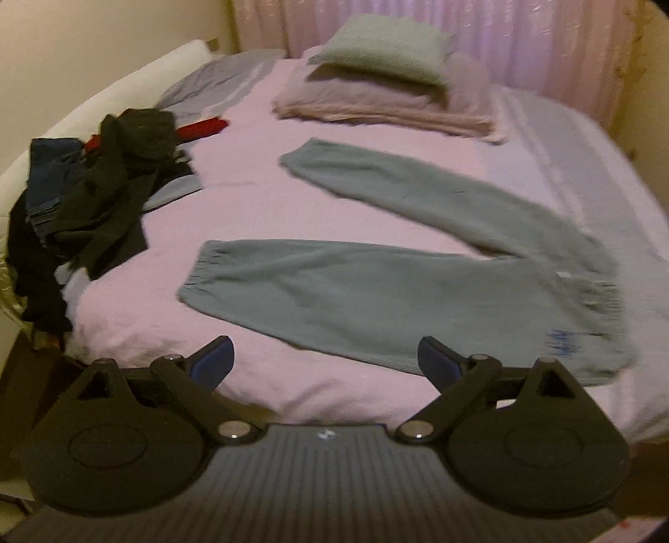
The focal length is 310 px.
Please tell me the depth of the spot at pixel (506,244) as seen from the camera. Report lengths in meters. 0.594 meters.
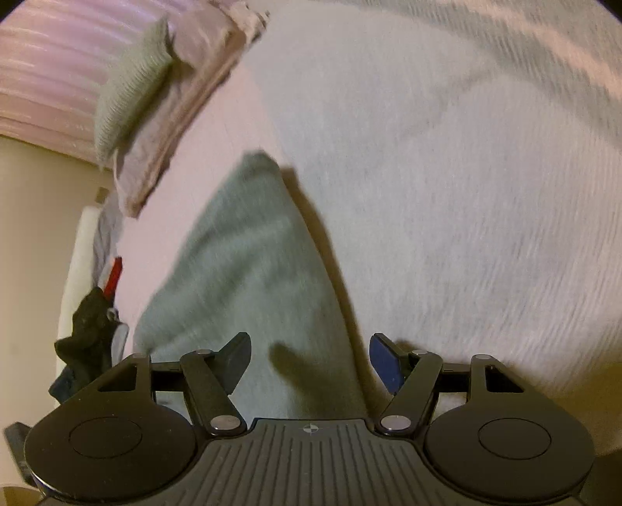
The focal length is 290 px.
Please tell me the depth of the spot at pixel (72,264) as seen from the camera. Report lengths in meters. 1.292 meters.
